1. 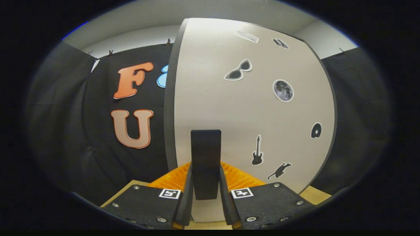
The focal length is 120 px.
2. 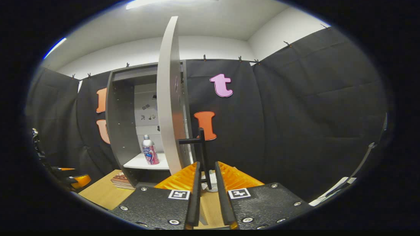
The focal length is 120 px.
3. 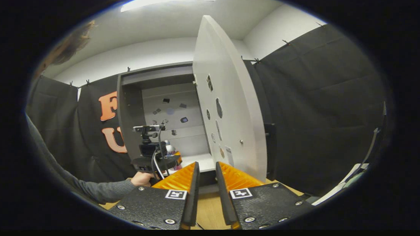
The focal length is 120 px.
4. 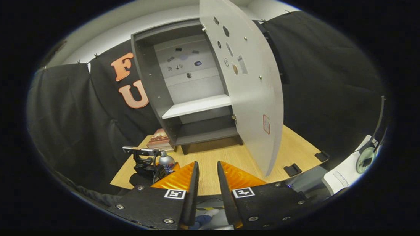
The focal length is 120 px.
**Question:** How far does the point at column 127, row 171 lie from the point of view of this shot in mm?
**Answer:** roughly 573 millimetres

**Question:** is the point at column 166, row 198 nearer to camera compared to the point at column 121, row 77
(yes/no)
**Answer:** yes

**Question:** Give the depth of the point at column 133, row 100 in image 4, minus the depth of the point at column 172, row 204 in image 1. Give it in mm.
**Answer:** 889 millimetres

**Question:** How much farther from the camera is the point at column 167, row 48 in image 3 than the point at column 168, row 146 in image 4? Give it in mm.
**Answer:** 186 millimetres

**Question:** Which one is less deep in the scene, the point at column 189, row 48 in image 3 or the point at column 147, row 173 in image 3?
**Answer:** the point at column 147, row 173 in image 3

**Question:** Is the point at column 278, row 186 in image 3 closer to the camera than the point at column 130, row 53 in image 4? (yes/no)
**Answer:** yes

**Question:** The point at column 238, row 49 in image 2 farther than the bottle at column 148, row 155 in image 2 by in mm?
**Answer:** roughly 611 millimetres

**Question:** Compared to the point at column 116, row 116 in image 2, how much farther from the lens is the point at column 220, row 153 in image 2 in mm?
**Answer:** roughly 443 millimetres

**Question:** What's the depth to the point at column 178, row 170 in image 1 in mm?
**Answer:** roughly 118 millimetres

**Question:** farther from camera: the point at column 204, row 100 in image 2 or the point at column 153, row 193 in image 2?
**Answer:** the point at column 204, row 100 in image 2

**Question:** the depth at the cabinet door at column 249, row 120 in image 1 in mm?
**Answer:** roughly 170 millimetres

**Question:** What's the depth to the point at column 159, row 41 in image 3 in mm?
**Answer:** roughly 913 millimetres

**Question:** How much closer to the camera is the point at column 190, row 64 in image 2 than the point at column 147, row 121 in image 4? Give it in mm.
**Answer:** 192 millimetres

